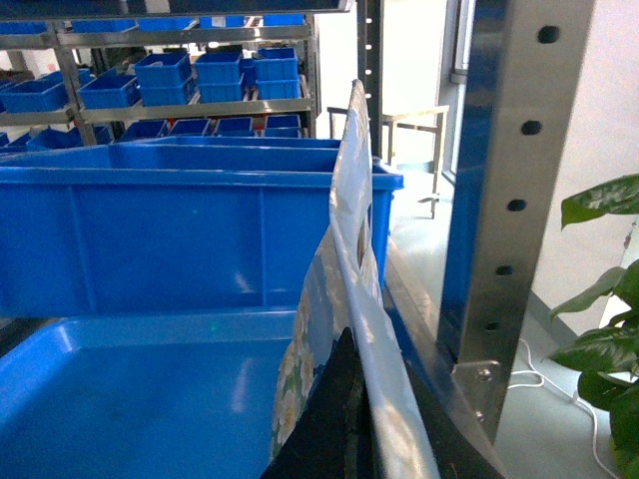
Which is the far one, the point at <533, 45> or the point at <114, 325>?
The point at <114, 325>.
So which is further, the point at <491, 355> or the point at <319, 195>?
The point at <319, 195>.
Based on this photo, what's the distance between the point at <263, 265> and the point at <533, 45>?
About 0.311 m.
